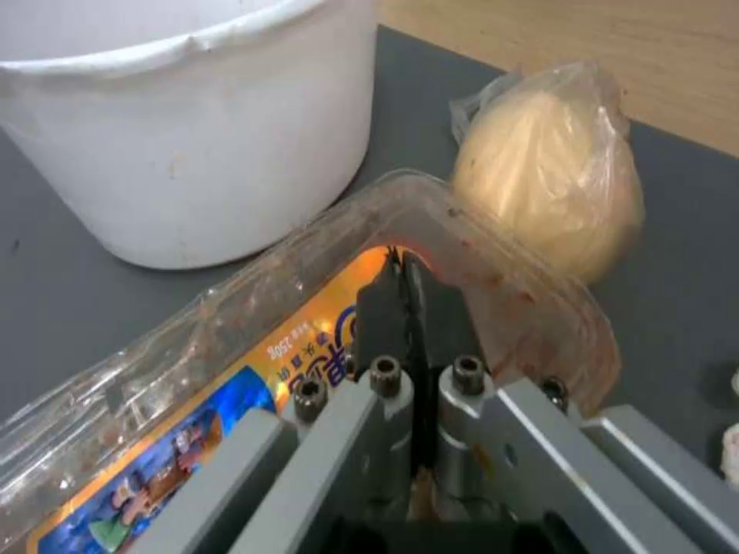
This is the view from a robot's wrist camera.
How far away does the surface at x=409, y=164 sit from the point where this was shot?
9.5 inches.
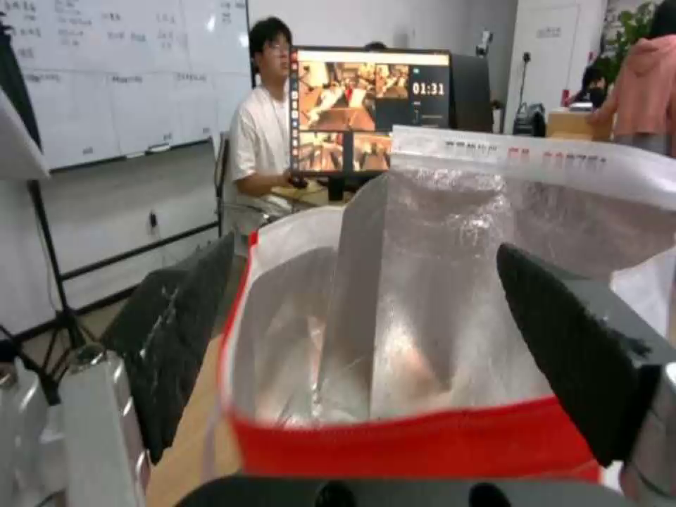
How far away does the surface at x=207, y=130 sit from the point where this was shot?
110.2 inches.
